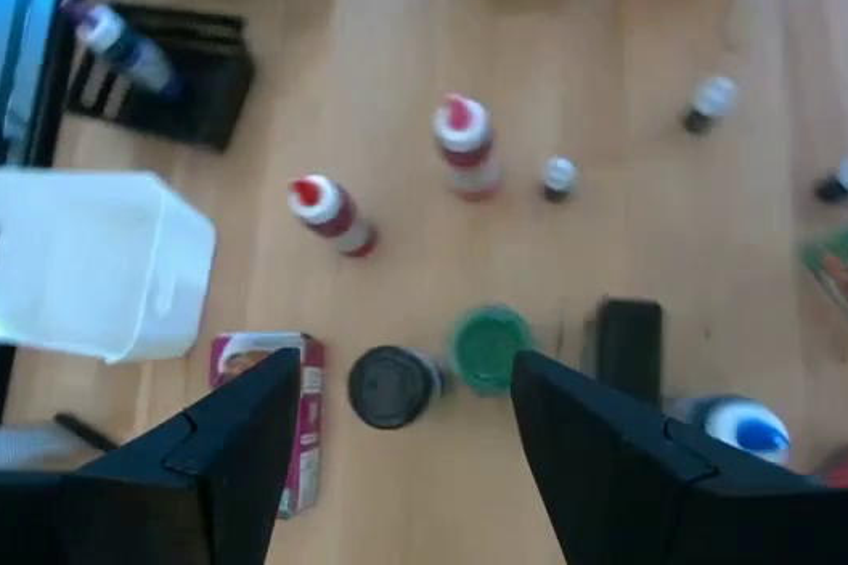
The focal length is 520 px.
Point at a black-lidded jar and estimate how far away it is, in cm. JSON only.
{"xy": [395, 379], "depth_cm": 27.4}
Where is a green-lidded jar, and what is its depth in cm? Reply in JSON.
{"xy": [492, 334], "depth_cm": 26.2}
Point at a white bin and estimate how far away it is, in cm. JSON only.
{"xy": [100, 246], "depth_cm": 47.6}
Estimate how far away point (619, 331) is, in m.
0.268
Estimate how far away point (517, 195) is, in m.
0.380
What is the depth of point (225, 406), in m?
0.076
